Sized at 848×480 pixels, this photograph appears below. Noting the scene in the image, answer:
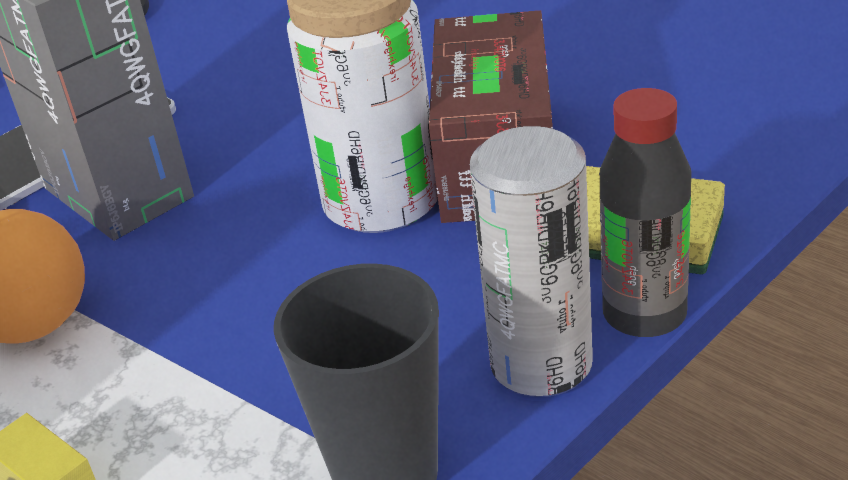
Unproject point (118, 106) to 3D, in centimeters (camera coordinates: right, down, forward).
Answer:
(-18.4, -8.0, 72.3)

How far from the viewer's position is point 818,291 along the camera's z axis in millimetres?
1694

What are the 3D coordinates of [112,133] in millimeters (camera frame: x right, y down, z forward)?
(-188, -64, 728)

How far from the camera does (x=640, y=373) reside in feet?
2.031

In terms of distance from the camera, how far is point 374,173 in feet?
2.309

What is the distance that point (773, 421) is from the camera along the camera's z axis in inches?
59.52

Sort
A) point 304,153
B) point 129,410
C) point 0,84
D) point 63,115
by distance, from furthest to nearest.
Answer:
point 0,84 → point 304,153 → point 63,115 → point 129,410

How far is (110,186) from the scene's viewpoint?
74.2 cm

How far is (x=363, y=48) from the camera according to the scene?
0.655 m

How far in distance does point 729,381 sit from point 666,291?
1006 millimetres

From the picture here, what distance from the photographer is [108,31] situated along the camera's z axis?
0.698 meters

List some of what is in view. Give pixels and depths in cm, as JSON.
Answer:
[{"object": "box", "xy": [482, 94], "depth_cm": 71.4}, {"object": "bottle", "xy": [645, 217], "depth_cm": 59.0}]

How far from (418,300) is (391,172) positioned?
0.592 feet

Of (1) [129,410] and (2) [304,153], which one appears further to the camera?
(2) [304,153]

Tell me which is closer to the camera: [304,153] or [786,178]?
[786,178]

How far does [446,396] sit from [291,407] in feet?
0.266

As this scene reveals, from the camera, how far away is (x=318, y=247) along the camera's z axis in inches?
28.83

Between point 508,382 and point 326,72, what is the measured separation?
20.0cm
